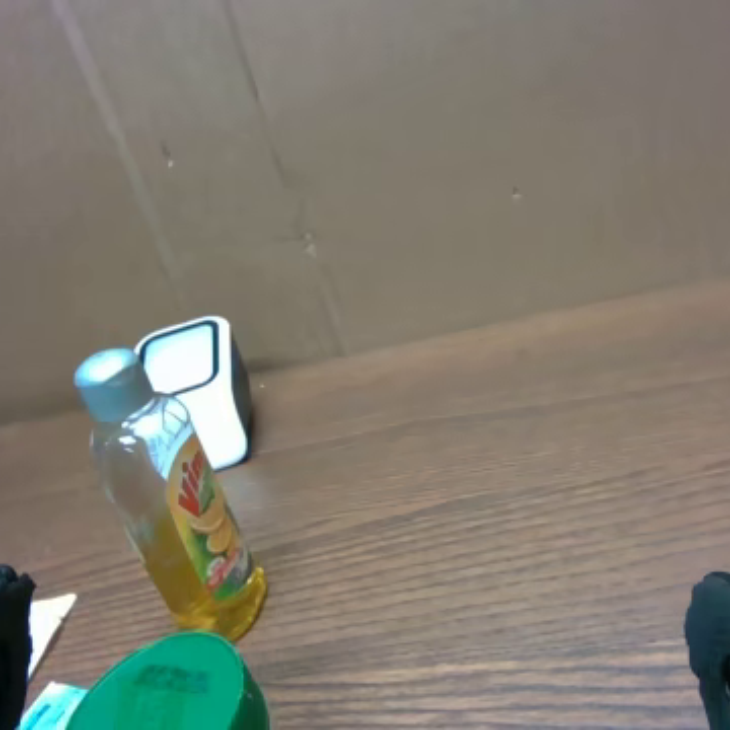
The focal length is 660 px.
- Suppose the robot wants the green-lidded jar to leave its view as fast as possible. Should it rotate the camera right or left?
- Right.
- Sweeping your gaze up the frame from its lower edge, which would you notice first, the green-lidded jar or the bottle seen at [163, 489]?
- The green-lidded jar.
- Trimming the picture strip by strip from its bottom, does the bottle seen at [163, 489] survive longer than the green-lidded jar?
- Yes.
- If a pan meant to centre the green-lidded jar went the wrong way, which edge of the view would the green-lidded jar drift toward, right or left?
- Left.
